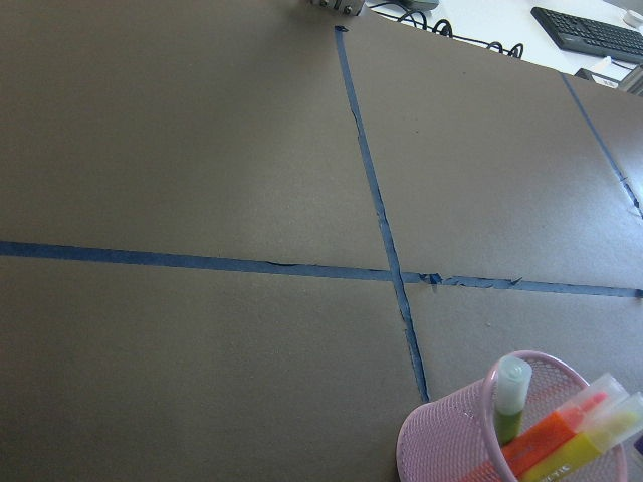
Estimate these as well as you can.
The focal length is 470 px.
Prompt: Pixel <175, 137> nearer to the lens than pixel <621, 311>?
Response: Yes

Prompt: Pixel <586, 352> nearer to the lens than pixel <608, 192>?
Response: Yes

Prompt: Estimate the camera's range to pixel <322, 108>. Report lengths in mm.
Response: 473

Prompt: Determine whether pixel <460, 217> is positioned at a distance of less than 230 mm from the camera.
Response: No

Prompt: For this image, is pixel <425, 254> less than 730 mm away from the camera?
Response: Yes

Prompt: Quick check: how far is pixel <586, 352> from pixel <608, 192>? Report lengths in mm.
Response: 268

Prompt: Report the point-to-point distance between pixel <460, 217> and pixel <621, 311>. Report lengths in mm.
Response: 193

